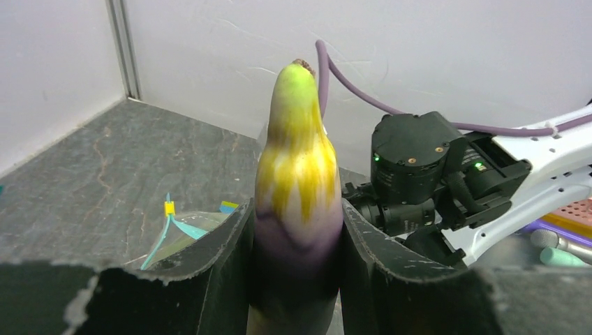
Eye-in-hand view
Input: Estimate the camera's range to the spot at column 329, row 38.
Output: ~0.602 meters
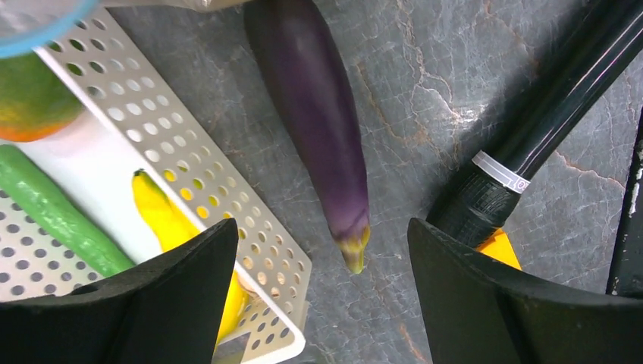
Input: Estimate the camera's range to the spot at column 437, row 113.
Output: ~0.224 meters
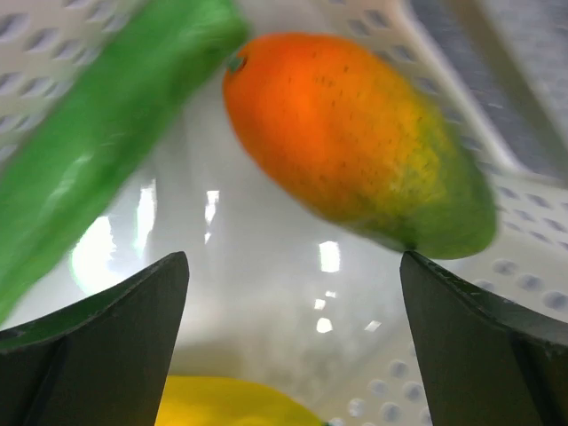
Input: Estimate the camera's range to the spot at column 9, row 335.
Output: ~0.078 meters
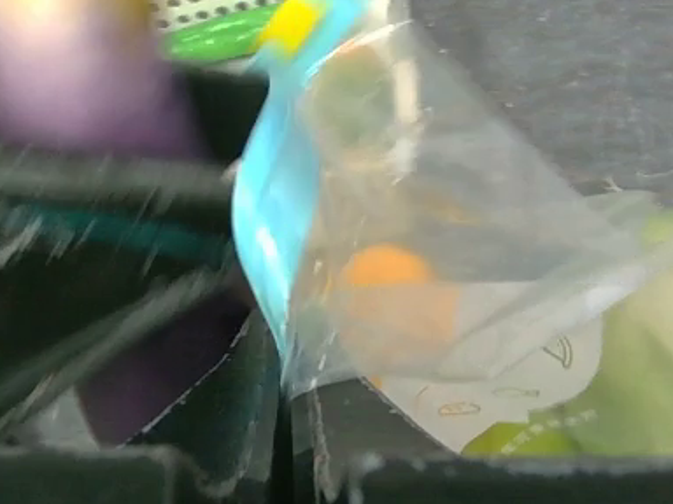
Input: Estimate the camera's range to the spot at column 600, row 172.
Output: ~0.423 meters
